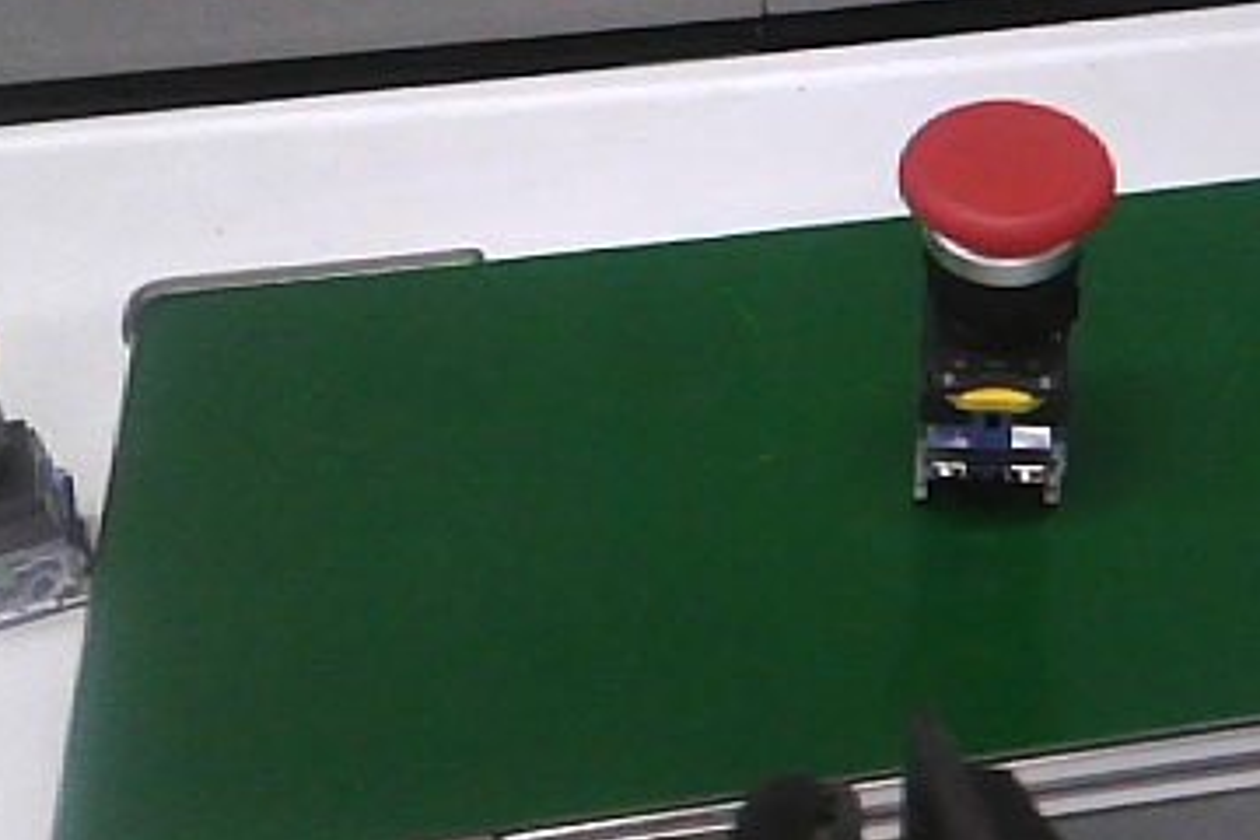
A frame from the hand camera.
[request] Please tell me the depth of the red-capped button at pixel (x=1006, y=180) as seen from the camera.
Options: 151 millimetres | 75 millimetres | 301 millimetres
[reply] 301 millimetres
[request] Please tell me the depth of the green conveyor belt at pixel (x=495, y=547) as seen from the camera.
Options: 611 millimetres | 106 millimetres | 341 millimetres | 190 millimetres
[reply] 341 millimetres
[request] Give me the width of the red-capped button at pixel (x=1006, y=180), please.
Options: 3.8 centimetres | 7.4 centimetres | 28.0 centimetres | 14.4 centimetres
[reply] 3.8 centimetres
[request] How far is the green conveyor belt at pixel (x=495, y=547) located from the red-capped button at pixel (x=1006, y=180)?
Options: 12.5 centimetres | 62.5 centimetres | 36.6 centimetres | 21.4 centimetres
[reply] 12.5 centimetres
